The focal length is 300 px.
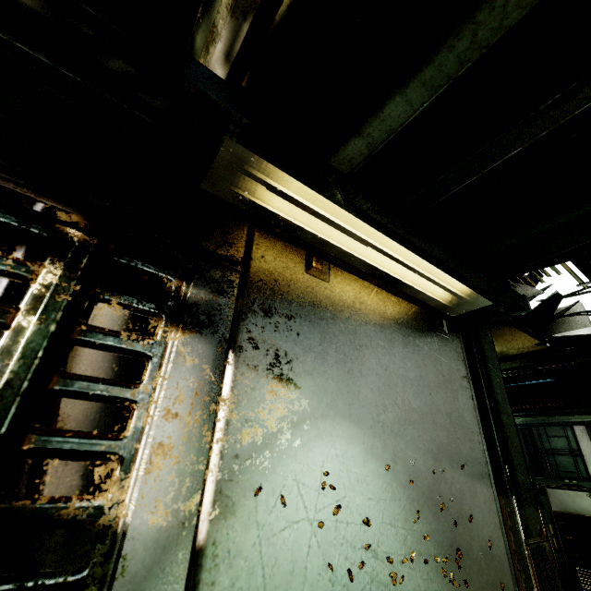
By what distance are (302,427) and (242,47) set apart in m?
1.29

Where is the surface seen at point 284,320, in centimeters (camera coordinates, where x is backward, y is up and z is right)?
(-116, -10, -4)

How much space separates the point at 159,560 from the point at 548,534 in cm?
1312

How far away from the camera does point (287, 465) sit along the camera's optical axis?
949 mm

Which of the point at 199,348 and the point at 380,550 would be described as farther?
the point at 380,550

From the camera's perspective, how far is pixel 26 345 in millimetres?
689

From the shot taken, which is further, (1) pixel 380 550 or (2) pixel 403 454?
(2) pixel 403 454

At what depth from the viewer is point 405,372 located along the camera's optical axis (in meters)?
1.48

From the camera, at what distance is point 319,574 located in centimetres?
88

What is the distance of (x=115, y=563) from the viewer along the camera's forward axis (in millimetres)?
638

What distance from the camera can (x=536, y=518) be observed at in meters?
1.69

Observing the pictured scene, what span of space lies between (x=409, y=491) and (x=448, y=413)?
0.53 meters

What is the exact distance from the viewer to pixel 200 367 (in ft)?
2.87

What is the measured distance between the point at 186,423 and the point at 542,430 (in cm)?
1297

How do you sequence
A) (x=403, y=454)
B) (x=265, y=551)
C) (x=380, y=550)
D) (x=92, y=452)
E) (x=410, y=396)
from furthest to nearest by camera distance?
1. (x=410, y=396)
2. (x=403, y=454)
3. (x=380, y=550)
4. (x=265, y=551)
5. (x=92, y=452)

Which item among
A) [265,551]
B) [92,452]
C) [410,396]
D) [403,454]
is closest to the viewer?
[92,452]

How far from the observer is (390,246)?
1335mm

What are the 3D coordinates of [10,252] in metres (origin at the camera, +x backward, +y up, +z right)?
(-0.74, 0.11, -0.71)

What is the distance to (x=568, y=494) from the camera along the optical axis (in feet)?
28.8

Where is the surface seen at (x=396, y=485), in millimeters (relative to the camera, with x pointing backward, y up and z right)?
(-1182, -759, 404)

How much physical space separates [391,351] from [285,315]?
2.08 feet

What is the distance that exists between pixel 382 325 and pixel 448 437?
0.65m

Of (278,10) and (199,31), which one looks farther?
(199,31)
